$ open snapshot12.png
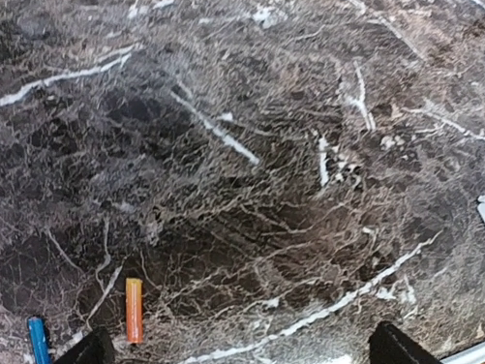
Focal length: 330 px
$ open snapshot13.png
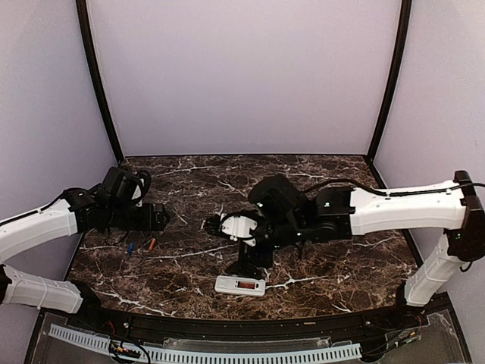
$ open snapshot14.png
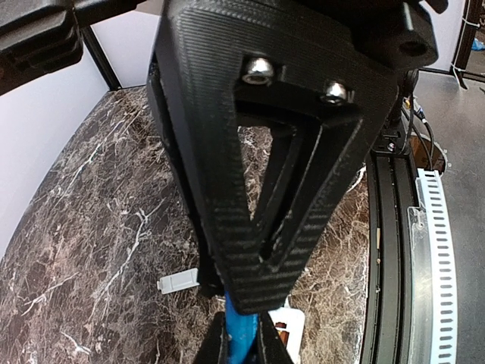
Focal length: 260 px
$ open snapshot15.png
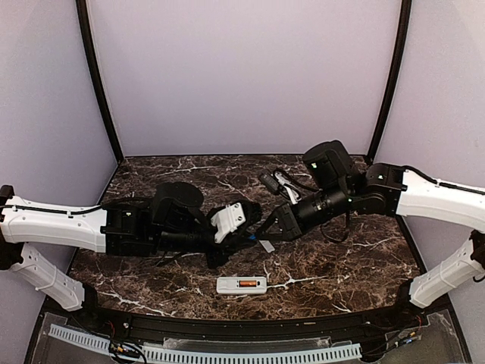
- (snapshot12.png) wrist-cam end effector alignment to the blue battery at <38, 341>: left by 133 millimetres, then down by 85 millimetres
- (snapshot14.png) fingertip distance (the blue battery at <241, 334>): 21 millimetres
